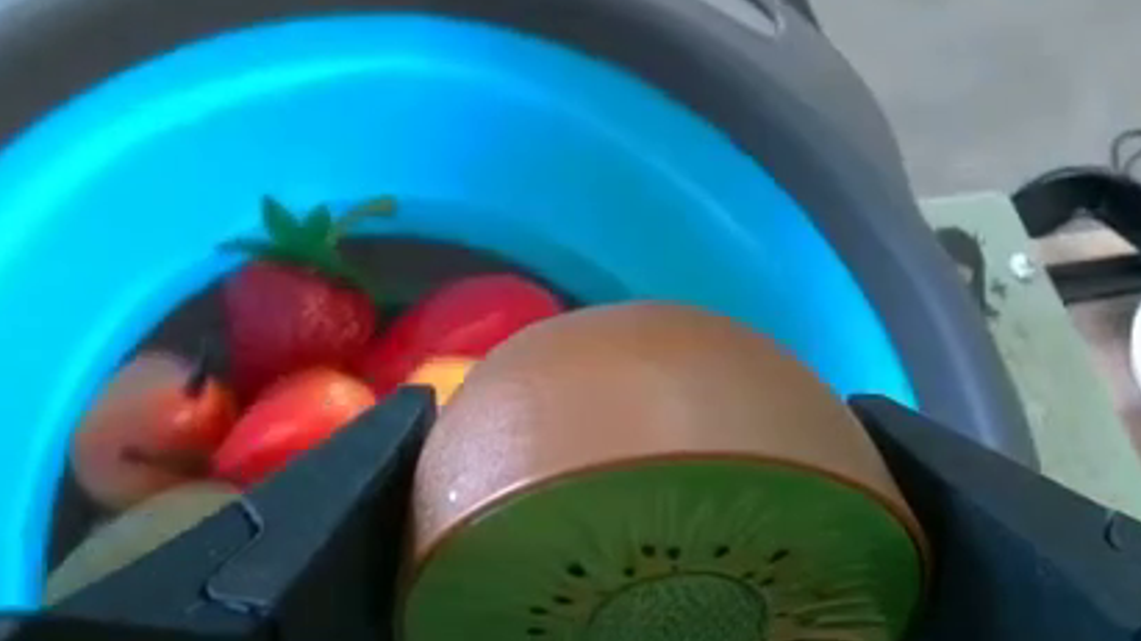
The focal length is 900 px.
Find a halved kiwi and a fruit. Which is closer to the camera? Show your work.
Halved kiwi: at (667, 575), depth ≈ 7.8 cm
Fruit: at (315, 398), depth ≈ 16.9 cm
Depths: 7.8 < 16.9
Closer: halved kiwi
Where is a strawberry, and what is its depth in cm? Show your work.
Pixel: (303, 312)
Endpoints: (226, 301), (370, 301)
Size in pixels = 370 - 226 = 144 px
Physical size ≈ 2.9 cm
Depth = focal length × physical size / size in pixels = 900 × 2.9 / 144 = 18.1 cm
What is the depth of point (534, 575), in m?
0.076
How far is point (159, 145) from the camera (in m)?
0.162
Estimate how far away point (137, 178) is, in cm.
16.1
